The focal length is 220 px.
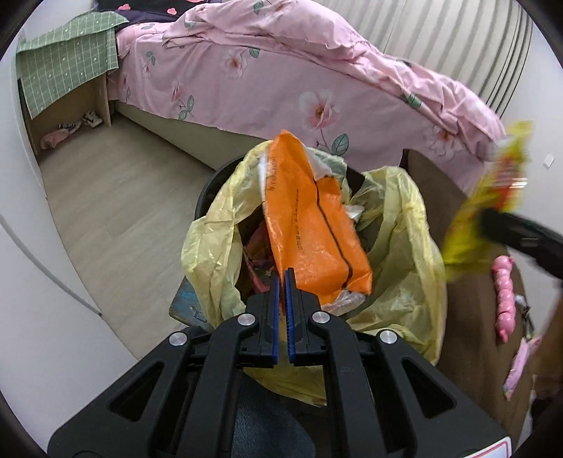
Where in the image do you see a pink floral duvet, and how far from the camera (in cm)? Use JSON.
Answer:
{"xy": [281, 70], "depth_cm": 46.7}

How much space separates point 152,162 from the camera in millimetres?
855

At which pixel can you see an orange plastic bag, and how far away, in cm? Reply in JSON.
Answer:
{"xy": [310, 218], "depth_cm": 16.3}

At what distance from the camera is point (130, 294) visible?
0.525 meters

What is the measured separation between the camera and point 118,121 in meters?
0.996

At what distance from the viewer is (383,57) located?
1.267 feet

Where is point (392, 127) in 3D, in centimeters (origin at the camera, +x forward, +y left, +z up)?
(41.9, -26.5, 22.7)

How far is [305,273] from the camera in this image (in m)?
0.134

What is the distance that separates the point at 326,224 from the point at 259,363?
0.400ft

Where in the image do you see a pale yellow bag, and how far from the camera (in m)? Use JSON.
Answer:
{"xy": [398, 225], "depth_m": 0.194}

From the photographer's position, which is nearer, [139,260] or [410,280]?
[410,280]

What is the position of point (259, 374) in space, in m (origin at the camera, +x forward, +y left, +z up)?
(0.127, 0.014, -0.107)

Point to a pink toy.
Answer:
[505, 296]

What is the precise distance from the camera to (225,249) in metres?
0.114

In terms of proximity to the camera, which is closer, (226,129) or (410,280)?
(410,280)

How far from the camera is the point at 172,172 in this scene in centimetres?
84.6

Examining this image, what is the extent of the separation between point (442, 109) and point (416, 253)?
0.423 metres

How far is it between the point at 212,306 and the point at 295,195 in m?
0.098

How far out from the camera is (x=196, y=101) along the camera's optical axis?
26.04 inches

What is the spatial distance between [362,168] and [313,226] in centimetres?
43.5

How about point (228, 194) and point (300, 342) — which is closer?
point (300, 342)
